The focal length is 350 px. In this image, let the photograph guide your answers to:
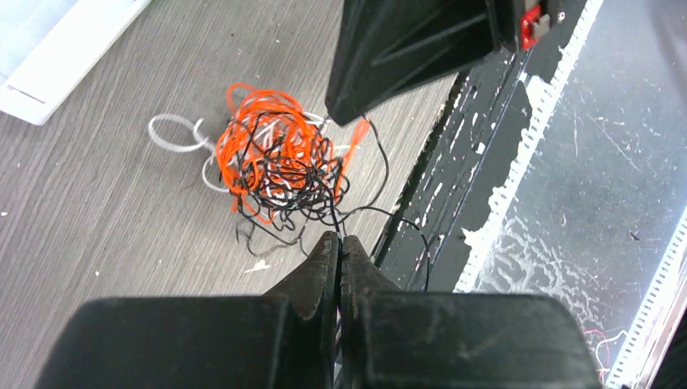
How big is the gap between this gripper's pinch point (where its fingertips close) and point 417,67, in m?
0.086

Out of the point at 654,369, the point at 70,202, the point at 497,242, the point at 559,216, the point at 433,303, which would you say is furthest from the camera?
the point at 654,369

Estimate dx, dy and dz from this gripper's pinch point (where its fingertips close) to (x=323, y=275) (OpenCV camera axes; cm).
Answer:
(-0.3, 0.4, -5.4)

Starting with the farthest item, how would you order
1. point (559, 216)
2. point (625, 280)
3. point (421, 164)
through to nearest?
1. point (625, 280)
2. point (559, 216)
3. point (421, 164)

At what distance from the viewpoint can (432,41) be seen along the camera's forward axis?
0.495ft

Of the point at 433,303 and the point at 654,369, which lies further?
the point at 654,369

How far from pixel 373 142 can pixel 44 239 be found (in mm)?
280

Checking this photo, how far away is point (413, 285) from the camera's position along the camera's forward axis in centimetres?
38.4

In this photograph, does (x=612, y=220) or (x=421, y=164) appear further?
(x=612, y=220)

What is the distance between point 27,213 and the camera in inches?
9.99

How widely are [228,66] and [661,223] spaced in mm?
645

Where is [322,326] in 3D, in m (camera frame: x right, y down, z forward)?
(-0.004, 0.023, 0.061)

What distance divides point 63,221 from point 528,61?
0.471m

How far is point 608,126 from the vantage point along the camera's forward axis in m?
0.454

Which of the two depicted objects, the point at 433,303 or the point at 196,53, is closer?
the point at 433,303

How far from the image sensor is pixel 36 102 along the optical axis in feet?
0.710

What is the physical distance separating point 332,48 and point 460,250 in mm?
256

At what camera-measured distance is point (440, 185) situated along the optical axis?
37.7 cm

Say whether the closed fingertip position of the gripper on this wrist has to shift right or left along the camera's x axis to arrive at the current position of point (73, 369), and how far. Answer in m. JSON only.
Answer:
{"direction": "left", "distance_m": 0.021}

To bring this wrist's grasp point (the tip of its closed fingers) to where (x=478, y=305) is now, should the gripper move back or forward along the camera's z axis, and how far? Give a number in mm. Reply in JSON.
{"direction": "back", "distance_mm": 115}

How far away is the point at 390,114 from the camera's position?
13.55 inches

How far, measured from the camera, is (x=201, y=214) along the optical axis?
0.973 ft

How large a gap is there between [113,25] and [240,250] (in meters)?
0.191

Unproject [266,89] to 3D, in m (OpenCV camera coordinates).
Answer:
(-0.066, -0.092, 0.299)

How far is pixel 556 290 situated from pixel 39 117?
0.570 metres

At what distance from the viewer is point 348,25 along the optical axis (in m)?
0.146

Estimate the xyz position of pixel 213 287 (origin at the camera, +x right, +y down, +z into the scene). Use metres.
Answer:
(-0.115, 0.080, 0.310)
